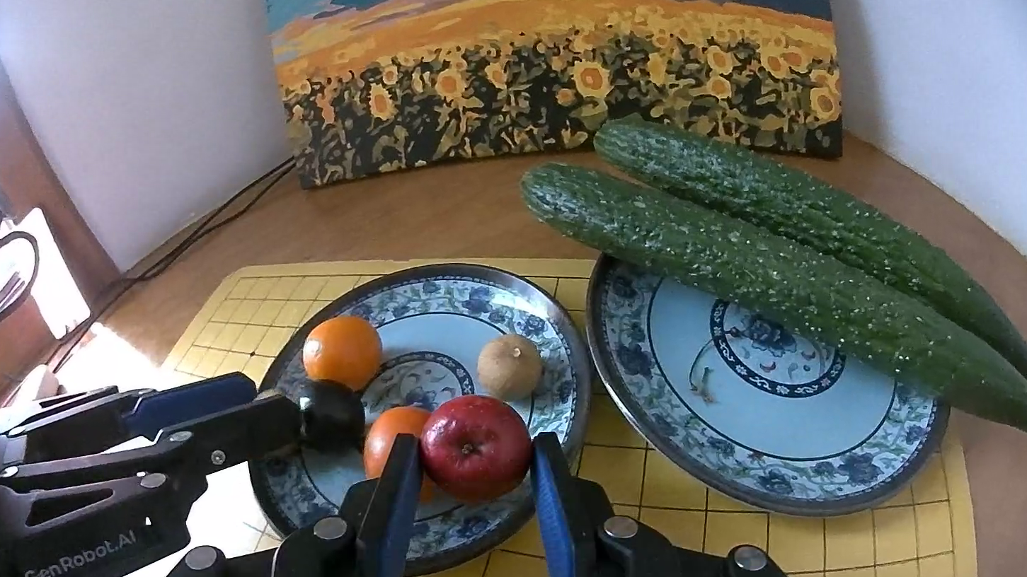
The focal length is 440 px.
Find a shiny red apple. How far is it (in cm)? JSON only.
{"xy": [475, 447], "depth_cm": 10.6}
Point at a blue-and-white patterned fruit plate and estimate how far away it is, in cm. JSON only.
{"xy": [786, 425], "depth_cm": 12.9}
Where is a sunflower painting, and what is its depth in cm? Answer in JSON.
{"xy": [451, 6], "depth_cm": 27.0}
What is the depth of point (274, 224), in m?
0.352
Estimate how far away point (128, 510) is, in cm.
6.7
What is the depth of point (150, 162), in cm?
36.7
